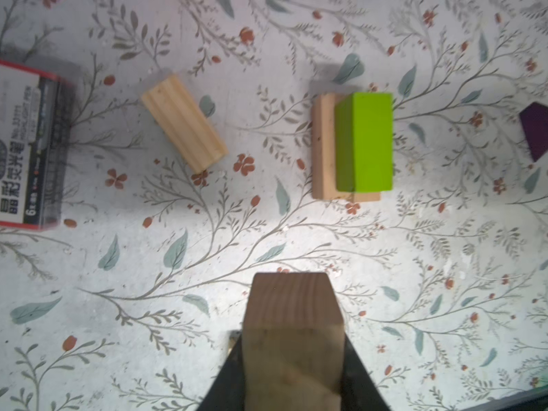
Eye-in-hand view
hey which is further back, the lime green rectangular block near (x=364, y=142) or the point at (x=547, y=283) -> The point at (x=547, y=283) is further.
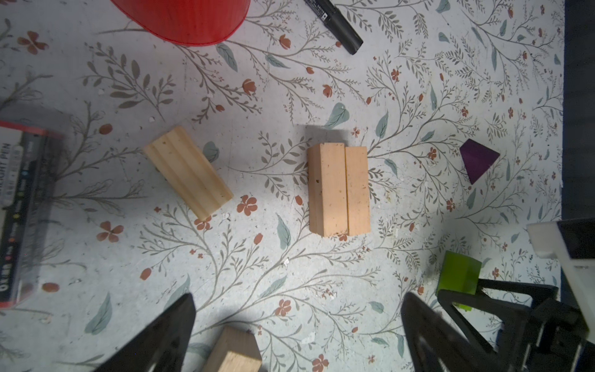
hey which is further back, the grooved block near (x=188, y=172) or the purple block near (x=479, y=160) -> The purple block is further.
